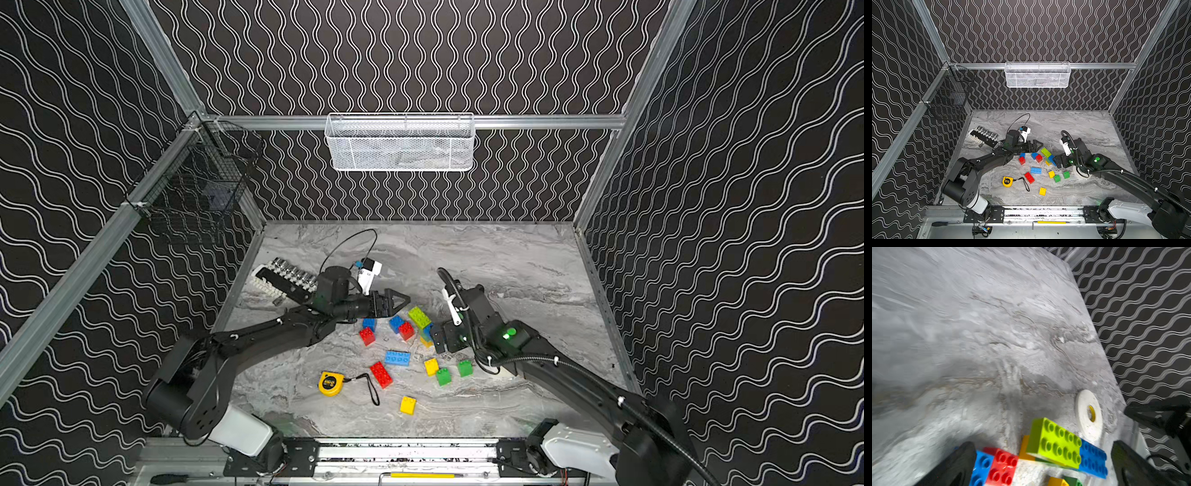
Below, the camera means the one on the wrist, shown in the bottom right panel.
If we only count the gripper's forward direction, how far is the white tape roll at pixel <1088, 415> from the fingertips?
around 22.7 cm
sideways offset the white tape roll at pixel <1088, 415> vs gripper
11.6 cm right
